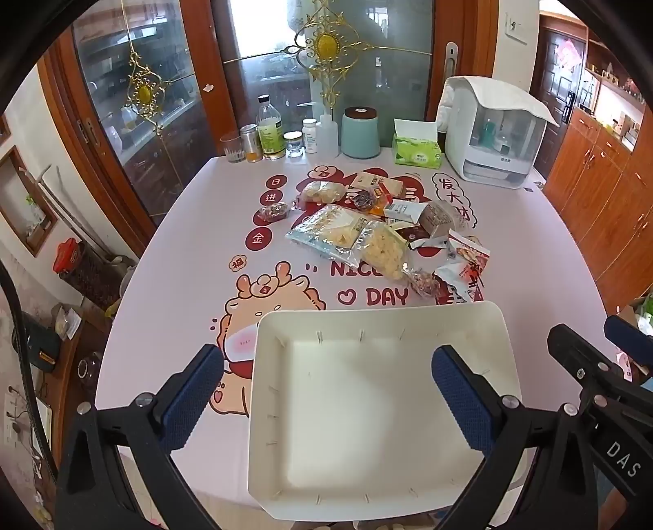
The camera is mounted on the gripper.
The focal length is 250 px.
Along the camera's viewing axis, the empty white tray at pixel column 379, row 322 is 31.5 centimeters out.
From the lens, the green tissue box at pixel column 416, row 146 is about 57.7 centimeters away.
The photo places the teal canister at pixel column 360, row 132 at a depth of 58.3 centimeters.
The photo places the white lidded cabinet at pixel column 494, row 134 at a depth of 45.9 centimeters.
The spot at column 113, row 258 sits 115.9 centimeters from the camera.
The photo places the spot at column 512, row 226 at a depth of 47.7 centimeters.
From where the picture was taken, the spot at column 136, row 180 is about 87.3 centimeters away.
The empty white tray at pixel column 379, row 322 and the green tissue box at pixel column 416, row 146 sit about 51.4 centimeters from each other.
